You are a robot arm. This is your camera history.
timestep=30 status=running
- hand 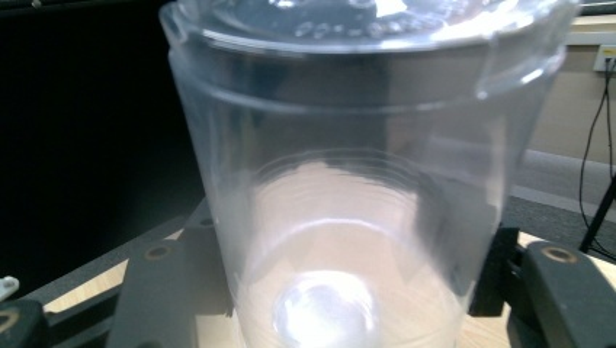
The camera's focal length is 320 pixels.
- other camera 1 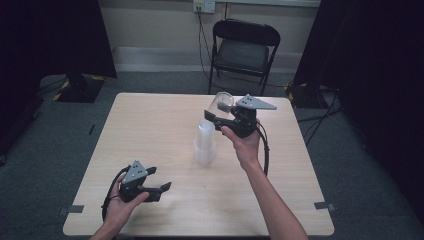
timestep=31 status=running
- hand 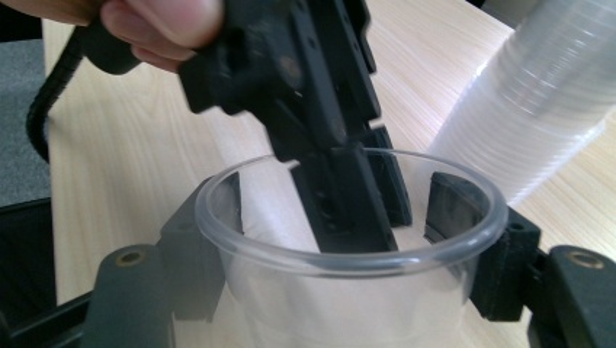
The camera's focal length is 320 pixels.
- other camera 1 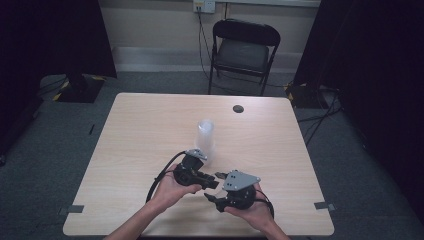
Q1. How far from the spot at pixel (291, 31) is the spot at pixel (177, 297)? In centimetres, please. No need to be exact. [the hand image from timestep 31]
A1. 7 centimetres.

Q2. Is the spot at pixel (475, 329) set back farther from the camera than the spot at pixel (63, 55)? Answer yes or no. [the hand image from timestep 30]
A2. No.

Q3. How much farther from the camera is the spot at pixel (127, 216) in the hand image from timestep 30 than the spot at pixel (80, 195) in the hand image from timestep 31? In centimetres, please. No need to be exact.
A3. 72 centimetres.

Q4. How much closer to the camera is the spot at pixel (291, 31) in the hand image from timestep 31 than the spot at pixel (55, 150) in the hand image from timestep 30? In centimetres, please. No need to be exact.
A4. 74 centimetres.

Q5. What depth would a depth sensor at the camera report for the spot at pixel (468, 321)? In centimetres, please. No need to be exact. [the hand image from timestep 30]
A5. 32 centimetres.

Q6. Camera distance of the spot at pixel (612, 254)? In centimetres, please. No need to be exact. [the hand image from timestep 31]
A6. 23 centimetres.

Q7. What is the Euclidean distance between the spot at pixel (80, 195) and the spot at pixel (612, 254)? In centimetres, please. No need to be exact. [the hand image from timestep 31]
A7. 37 centimetres.

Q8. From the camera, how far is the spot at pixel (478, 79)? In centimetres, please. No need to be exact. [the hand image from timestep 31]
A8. 18 centimetres.

